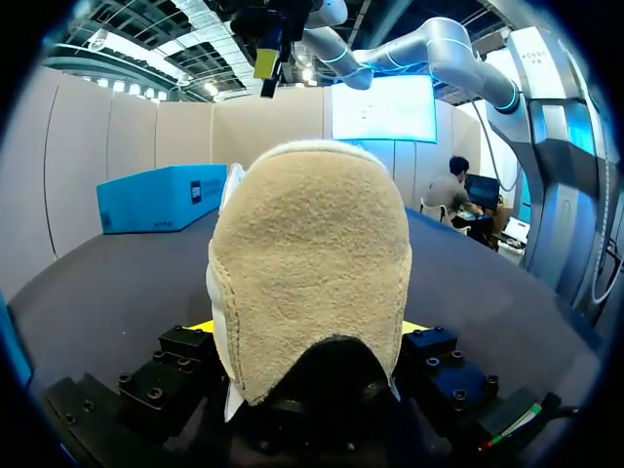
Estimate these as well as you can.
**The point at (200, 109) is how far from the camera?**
The point at (200, 109) appears at a camera distance of 205.6 cm.

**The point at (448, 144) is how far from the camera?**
The point at (448, 144) appears at a camera distance of 184.1 cm.

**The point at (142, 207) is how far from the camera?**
The point at (142, 207) appears at a camera distance of 34.9 cm.

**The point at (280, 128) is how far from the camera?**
The point at (280, 128) appears at a camera distance of 216.2 cm.

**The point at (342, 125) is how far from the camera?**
The point at (342, 125) appears at a camera distance of 182.2 cm.

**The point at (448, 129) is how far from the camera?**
The point at (448, 129) appears at a camera distance of 178.0 cm.

